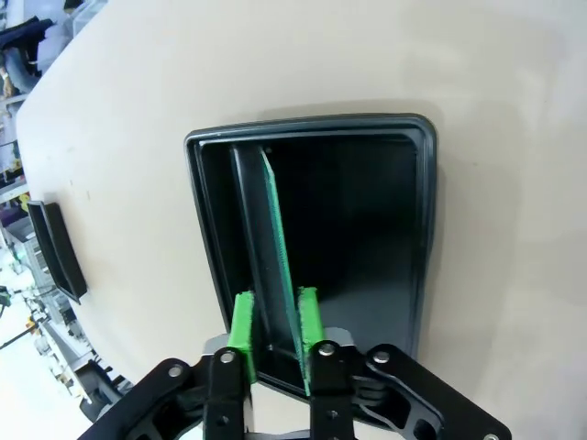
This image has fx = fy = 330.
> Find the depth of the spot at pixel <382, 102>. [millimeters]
144 millimeters
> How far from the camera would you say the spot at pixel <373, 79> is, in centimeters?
14.1 centimeters
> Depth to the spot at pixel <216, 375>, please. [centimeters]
9.0 centimeters
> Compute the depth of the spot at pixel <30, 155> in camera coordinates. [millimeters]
463 millimeters
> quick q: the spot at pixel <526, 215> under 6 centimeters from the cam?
no
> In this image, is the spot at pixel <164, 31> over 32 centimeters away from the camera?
no
